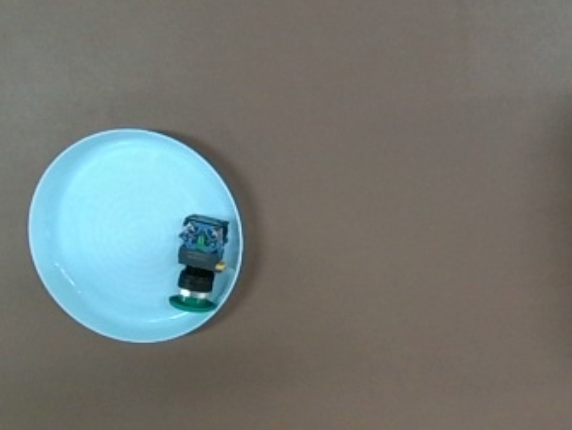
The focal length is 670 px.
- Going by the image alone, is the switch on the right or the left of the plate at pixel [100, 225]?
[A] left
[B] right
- B
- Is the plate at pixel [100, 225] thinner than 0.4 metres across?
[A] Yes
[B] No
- A
